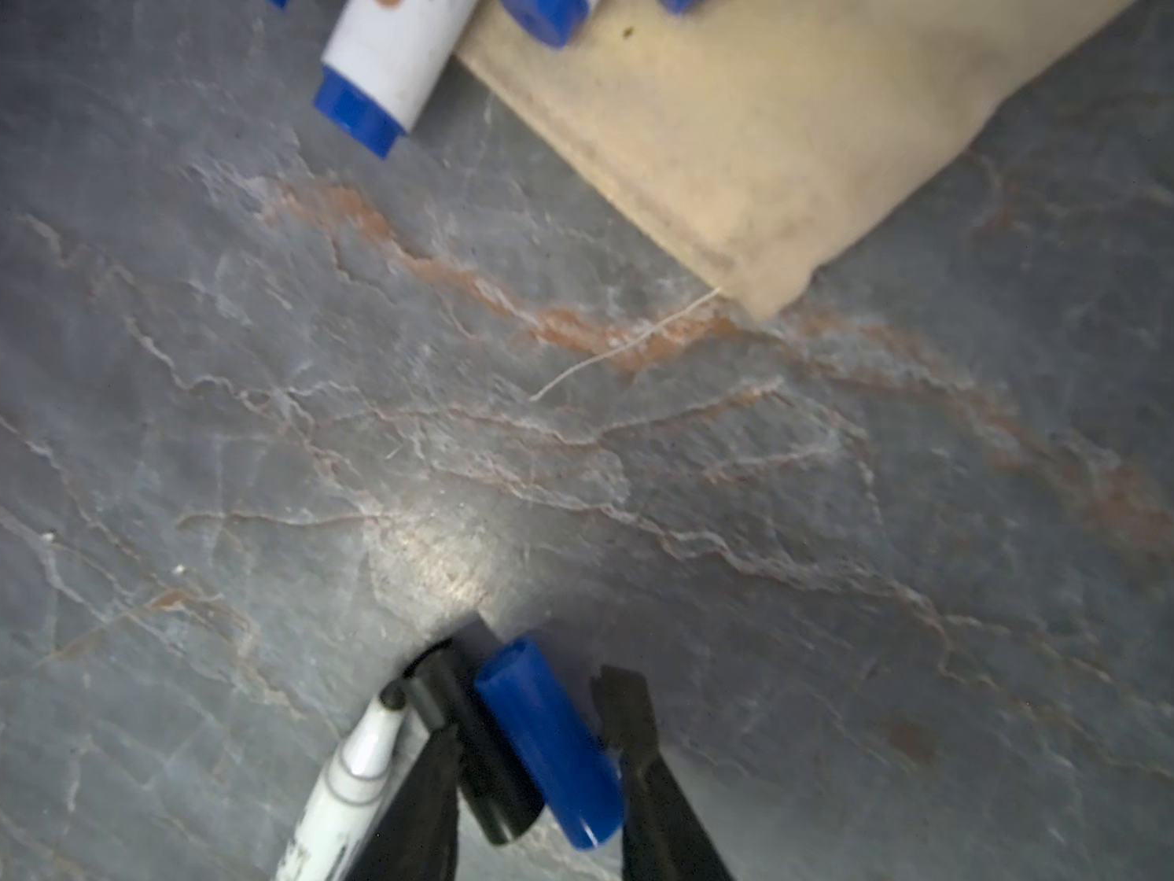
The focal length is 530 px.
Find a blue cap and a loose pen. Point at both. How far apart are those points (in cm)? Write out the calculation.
Blue cap: pixel (546, 744), depth ≈ 9.4 cm
Loose pen: pixel (347, 785), depth ≈ 10.2 cm
Gap across the image ≈ 4.0 cm
Depth gap = 10.2 − 9.4 = 0.8 cm
Straight-line distance = √(gap across the image² + depth gap²) = √(4.0² + 0.8²) = 4.1 cm
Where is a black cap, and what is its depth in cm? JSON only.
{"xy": [480, 752], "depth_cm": 9.6}
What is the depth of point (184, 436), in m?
0.110
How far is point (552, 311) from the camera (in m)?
0.094
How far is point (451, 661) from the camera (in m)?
0.100
